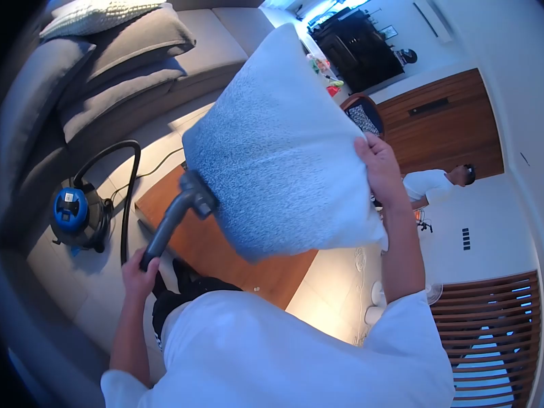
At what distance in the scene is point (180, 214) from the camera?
0.407m

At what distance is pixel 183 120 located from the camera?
1.430m

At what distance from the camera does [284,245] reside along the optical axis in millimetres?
397

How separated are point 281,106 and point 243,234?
0.267 meters

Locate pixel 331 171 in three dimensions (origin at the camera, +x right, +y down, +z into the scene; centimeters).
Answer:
(9.7, -5.4, 32.7)

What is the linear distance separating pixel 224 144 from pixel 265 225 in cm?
17.5

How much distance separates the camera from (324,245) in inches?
14.00

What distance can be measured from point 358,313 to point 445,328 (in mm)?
1579

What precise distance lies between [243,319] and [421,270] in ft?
1.125

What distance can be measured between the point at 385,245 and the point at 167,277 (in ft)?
4.015

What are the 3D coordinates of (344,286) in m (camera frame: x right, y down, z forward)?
(0.818, 0.946, 2.146)

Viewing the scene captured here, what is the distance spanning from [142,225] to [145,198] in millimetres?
399

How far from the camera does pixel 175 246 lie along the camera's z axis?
861 mm

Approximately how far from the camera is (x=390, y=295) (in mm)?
344

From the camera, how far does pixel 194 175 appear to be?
440 millimetres

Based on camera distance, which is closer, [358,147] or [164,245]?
[358,147]

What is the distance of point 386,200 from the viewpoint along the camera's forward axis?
310 millimetres

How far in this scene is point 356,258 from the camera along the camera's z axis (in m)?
2.427

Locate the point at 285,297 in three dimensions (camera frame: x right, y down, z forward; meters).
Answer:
(0.073, 0.559, 1.165)
